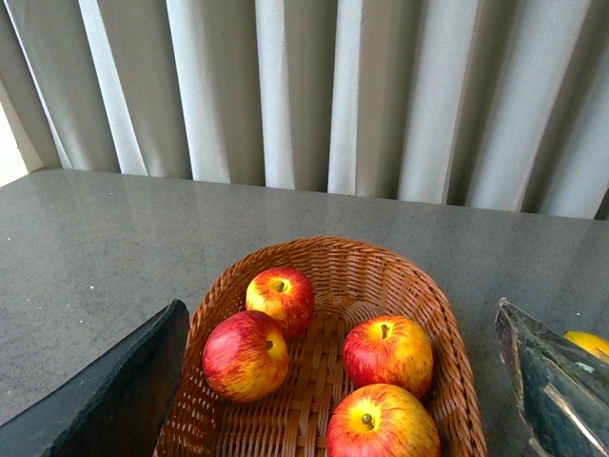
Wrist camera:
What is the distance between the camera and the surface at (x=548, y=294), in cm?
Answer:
47.8 cm
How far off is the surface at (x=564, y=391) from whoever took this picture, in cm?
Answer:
7.4 cm
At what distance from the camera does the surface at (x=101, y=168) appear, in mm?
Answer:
810 mm
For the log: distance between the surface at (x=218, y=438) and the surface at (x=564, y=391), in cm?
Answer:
29.3 cm
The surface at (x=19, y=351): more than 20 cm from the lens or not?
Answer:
yes
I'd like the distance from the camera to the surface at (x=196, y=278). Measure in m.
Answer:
0.502 m
